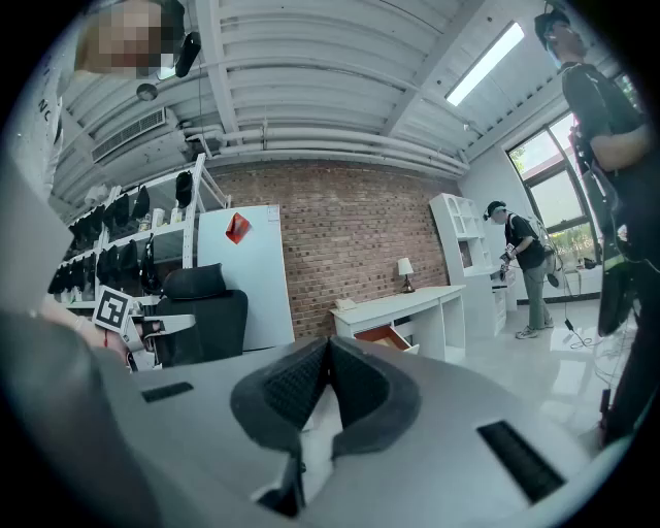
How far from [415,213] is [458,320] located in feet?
4.700

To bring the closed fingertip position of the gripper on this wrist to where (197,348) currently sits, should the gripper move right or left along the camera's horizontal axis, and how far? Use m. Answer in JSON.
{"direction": "left", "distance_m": 0.561}

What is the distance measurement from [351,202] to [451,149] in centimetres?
235.9

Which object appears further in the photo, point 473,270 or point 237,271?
point 473,270

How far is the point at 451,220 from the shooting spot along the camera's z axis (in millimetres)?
1692

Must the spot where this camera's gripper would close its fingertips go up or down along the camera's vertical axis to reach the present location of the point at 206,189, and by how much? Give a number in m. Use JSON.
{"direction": "up", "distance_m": 0.627}

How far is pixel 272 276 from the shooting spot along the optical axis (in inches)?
32.89

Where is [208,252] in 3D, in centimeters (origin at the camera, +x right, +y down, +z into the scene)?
(-69.5, -5.7, 76.8)

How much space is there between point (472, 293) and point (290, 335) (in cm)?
206.8

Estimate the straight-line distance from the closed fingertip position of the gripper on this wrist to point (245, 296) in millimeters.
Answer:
672

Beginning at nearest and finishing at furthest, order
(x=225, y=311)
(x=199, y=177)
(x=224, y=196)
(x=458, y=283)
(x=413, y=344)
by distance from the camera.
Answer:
(x=225, y=311), (x=199, y=177), (x=224, y=196), (x=413, y=344), (x=458, y=283)

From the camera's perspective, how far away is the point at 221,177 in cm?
143.5

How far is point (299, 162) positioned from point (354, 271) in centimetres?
144.9

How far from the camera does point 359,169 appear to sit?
6.104 feet

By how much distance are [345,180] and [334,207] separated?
0.429 meters

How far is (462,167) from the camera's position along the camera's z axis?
195.0 centimetres

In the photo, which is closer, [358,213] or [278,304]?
[278,304]

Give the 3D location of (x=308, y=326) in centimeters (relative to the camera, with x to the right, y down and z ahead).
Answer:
(-19.5, 60.9, 140.4)

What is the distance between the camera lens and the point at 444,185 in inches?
89.82

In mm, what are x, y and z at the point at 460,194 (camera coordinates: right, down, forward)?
(2553, -1320, 2374)

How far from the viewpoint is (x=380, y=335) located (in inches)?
40.60

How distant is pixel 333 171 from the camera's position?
69.42 inches

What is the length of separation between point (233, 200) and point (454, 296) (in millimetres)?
2350

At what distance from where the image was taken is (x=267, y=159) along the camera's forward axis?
1592mm

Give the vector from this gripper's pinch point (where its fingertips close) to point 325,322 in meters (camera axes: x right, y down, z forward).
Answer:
(-0.033, 0.528, 1.338)

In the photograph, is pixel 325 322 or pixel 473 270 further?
pixel 473 270

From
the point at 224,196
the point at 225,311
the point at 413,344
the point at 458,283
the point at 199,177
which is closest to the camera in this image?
the point at 225,311
